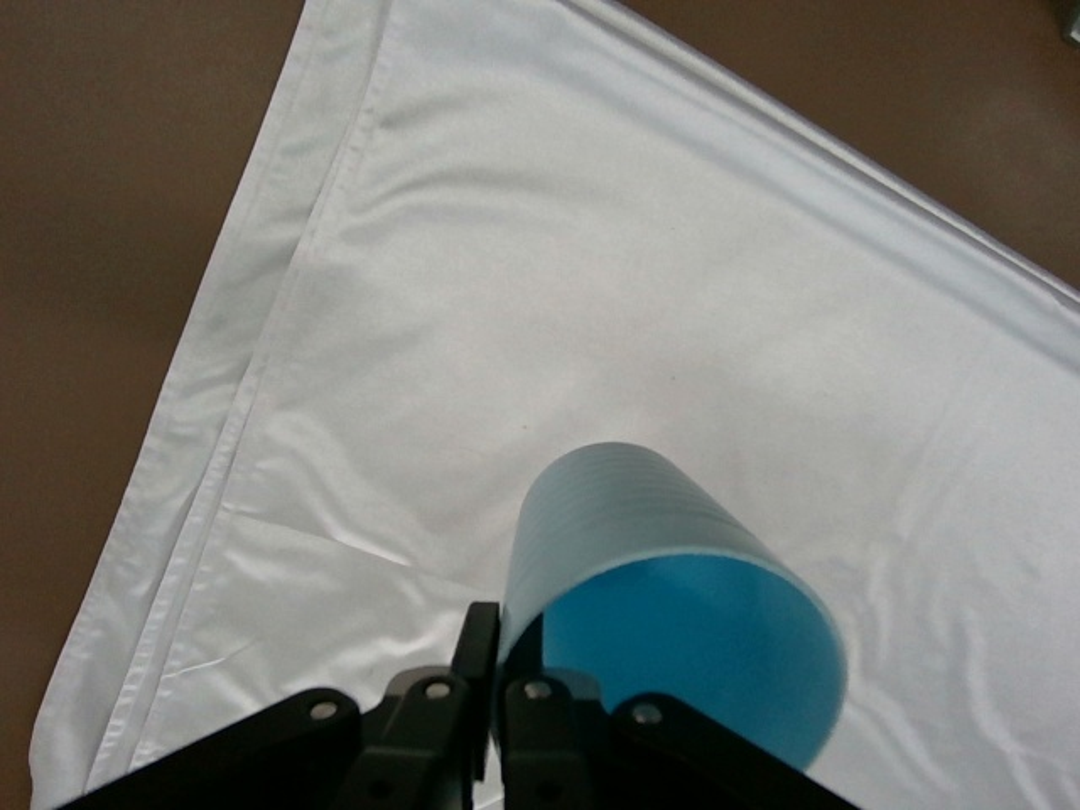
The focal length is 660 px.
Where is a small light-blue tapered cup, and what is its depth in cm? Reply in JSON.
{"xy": [658, 594], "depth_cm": 22.0}
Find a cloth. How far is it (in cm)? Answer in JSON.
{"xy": [523, 237], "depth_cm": 39.3}
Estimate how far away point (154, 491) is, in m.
0.411
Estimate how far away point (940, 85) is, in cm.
39.4
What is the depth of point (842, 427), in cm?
45.4
